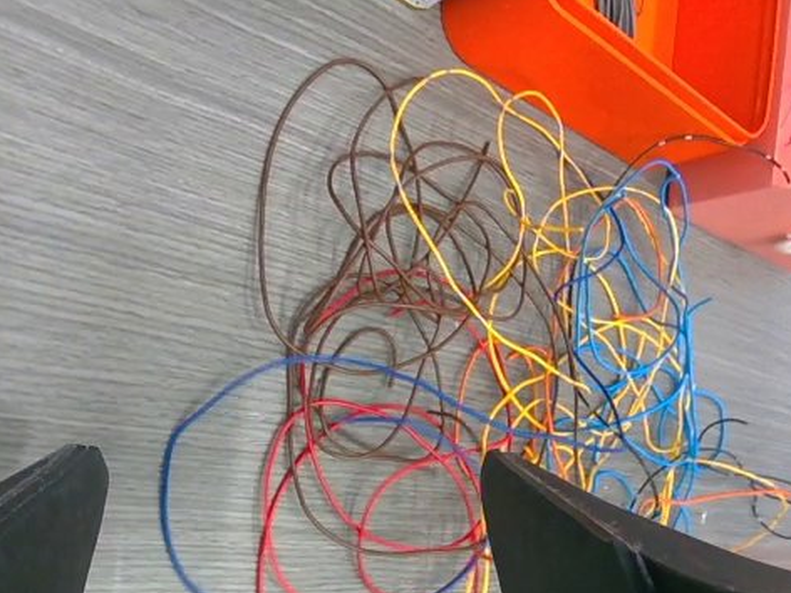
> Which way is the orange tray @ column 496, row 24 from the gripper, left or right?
right
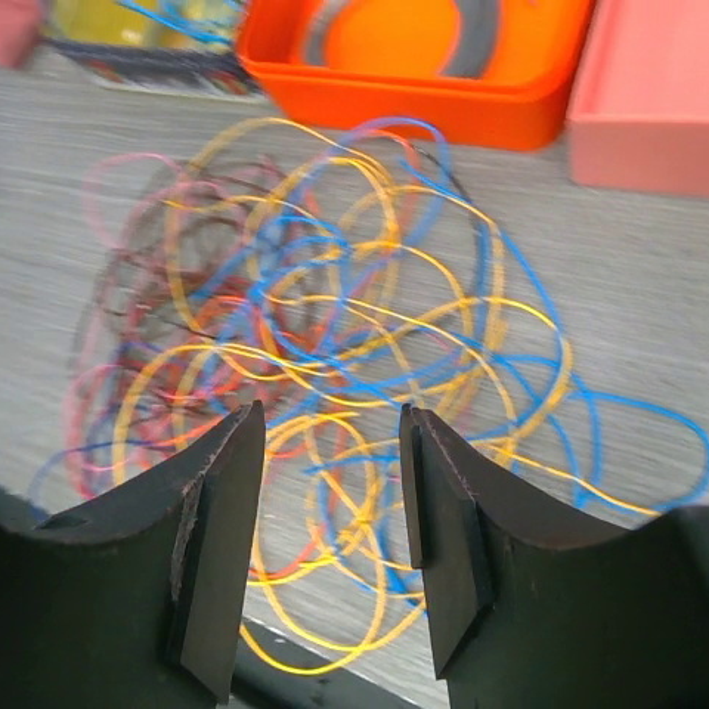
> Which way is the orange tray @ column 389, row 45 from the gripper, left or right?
right
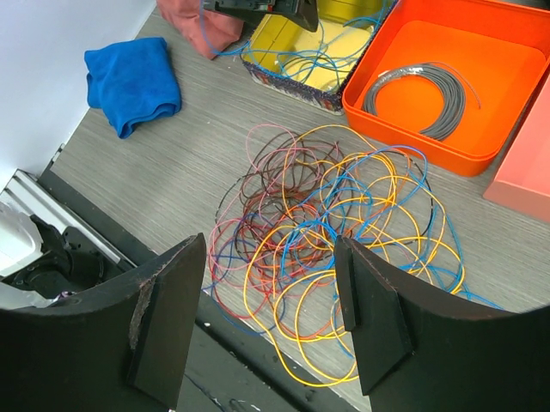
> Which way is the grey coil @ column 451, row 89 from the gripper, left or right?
right
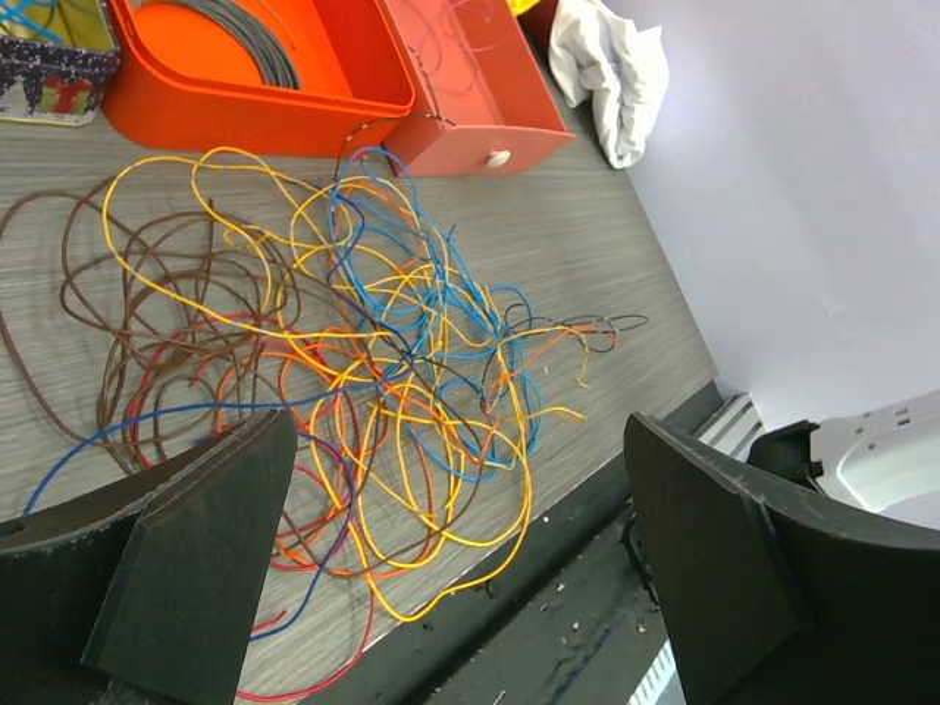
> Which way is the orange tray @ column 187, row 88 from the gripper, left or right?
left
